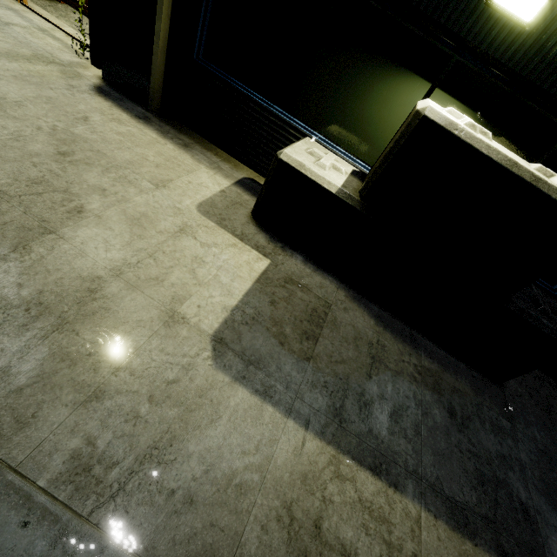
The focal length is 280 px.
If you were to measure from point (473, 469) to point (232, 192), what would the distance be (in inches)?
161

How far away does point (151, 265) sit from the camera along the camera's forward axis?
8.49 ft

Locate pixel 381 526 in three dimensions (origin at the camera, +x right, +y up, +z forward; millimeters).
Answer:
(733, -1761, 1980)

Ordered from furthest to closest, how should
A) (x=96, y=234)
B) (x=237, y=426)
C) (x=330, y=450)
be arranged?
(x=96, y=234) → (x=330, y=450) → (x=237, y=426)

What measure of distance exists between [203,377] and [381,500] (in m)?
1.63

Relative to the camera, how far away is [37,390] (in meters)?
1.68

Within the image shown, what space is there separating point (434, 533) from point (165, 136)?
5.37 metres

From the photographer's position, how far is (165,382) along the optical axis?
6.56 feet

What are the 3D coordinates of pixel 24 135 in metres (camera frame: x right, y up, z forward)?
(-2.72, 1.54, 2.99)

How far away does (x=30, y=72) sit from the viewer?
148 inches

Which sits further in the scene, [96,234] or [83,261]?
[96,234]

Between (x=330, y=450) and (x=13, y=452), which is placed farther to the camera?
(x=330, y=450)

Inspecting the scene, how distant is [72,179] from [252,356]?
2578 millimetres

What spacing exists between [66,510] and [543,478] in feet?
13.8

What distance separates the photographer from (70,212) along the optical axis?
2596mm

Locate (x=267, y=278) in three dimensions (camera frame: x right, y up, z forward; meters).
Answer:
(-0.12, 0.00, 3.11)

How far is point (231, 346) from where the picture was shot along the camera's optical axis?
7.85 ft

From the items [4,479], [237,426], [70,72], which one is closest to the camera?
[4,479]

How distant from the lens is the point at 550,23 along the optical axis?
2609 mm

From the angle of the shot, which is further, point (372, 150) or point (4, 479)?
point (372, 150)

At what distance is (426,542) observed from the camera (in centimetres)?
203

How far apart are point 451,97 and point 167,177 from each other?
354cm

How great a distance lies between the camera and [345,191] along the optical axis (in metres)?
3.06
